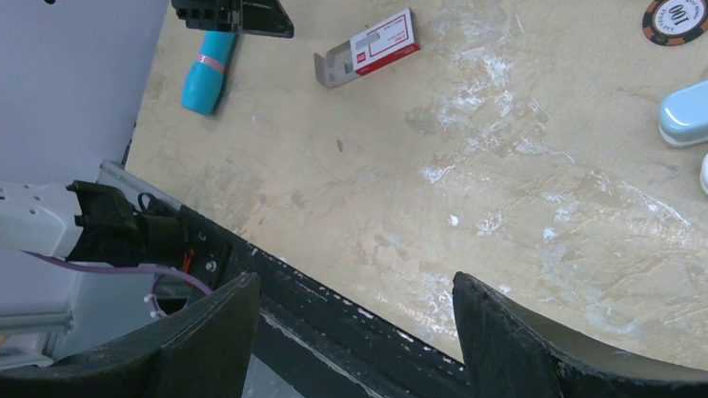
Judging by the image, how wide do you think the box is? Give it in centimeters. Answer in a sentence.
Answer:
My estimate is 4.1 cm.
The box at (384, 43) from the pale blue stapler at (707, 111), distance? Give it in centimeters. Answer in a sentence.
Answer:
They're about 26.0 cm apart.
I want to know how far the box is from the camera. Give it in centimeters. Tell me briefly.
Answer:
Around 39.1 cm.
